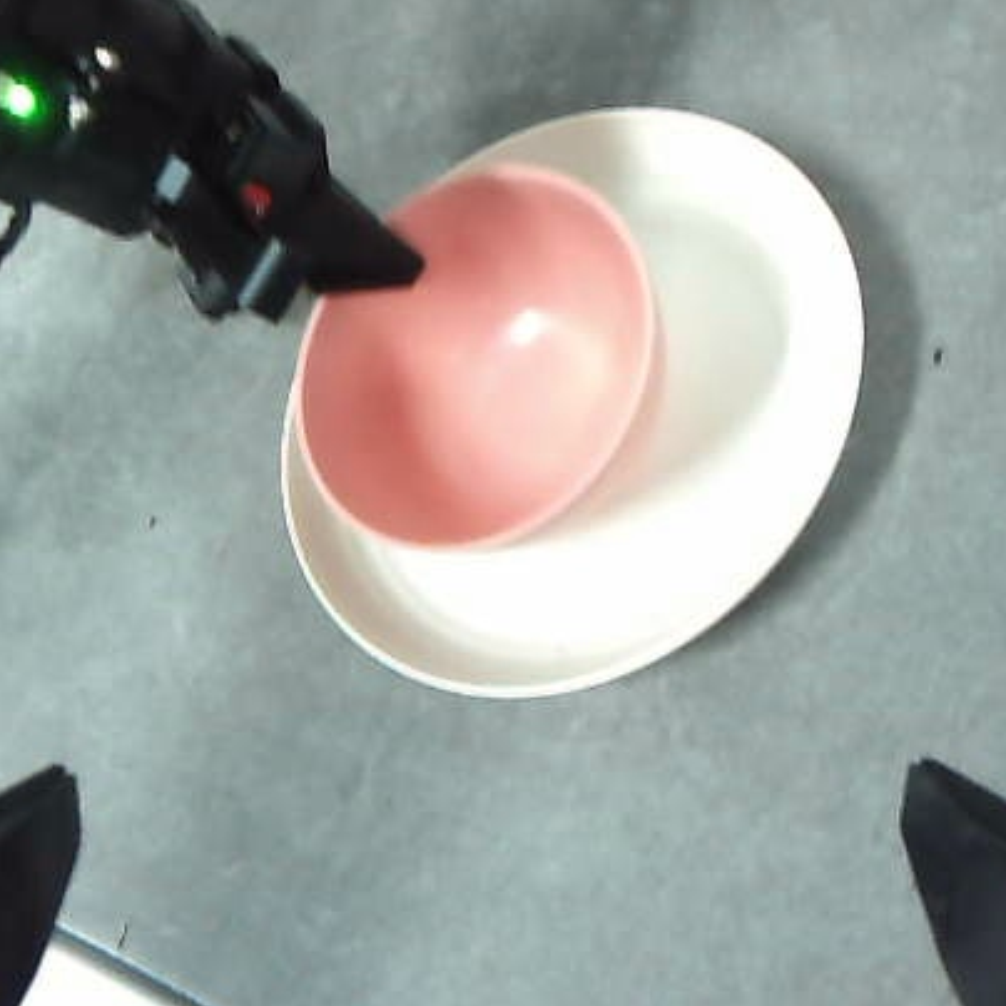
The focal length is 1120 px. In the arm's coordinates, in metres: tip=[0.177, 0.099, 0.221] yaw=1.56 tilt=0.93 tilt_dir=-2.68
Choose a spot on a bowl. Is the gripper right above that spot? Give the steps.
Bowl: at (474, 359)
Where the gripper would land: (902, 942)
Offset right in the image ≈ -0.112 m
Offset up in the image ≈ 0.192 m
Image right, in the arm's axes = (cos(yaw), sin(yaw)) = (cos(1.56), sin(1.56)) = (0.011, 1.000)
Image up, in the arm's axes = (-sin(yaw), cos(yaw)) = (-1.000, 0.011)
Move = offset right * image right + offset up * image up = -0.112 * (0.011, 1.000) + 0.192 * (-1.000, 0.011) = (-0.193, -0.110) m
Goal = tip + move = (0.177, 0.099) + (-0.193, -0.110) = (-0.016, -0.011) m
Distance to move = sqrt((-0.193)^2 + (-0.110)^2) = 0.222 m
Lined up (within 0.02 m)? 0.222 >= 0.02, so no
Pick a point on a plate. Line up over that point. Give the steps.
Plate: at (720, 412)
Where the gripper would land: (902, 942)
Offset right in the image ≈ -0.031 m
Offset up in the image ≈ 0.155 m
Image right, in the arm's axes = (cos(yaw), sin(yaw)) = (cos(1.56), sin(1.56)) = (0.011, 1.000)
Image up, in the arm's axes = (-sin(yaw), cos(yaw)) = (-1.000, 0.011)
Move = offset right * image right + offset up * image up = -0.031 * (0.011, 1.000) + 0.155 * (-1.000, 0.011) = (-0.155, -0.029) m
Goal = tip + move = (0.177, 0.099) + (-0.155, -0.029) = (0.022, 0.070) m
Distance to move = sqrt((-0.155)^2 + (-0.029)^2) = 0.158 m
Lined up before moving (within 0.02 m)? 0.158 >= 0.02, so no
